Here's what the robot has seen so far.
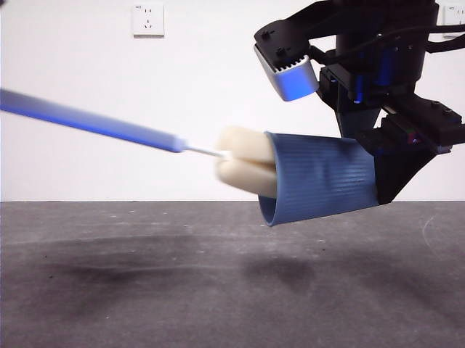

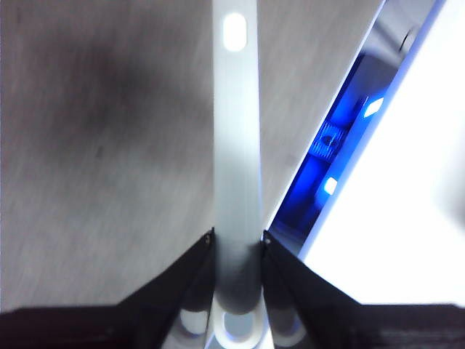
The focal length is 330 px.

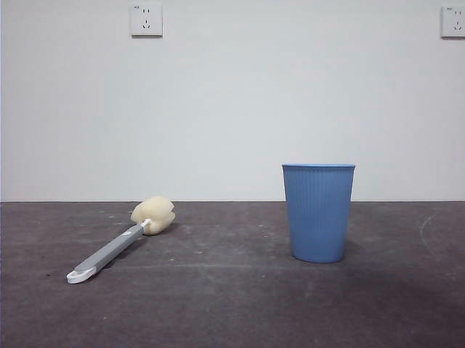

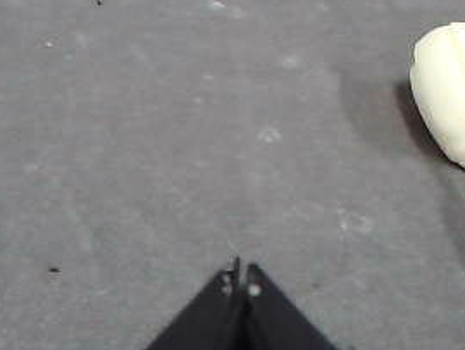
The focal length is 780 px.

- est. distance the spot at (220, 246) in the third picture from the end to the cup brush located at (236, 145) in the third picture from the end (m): 0.036
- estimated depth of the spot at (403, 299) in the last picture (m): 0.307
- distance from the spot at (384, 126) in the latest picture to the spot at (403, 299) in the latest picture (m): 0.127
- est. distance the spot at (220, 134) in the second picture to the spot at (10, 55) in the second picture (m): 0.245
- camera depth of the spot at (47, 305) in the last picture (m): 0.278
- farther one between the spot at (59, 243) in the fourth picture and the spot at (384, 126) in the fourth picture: spot at (384, 126) in the fourth picture
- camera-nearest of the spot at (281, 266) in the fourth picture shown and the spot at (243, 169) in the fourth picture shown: spot at (281, 266) in the fourth picture shown
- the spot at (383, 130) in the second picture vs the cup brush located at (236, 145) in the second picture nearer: cup brush located at (236, 145) in the second picture
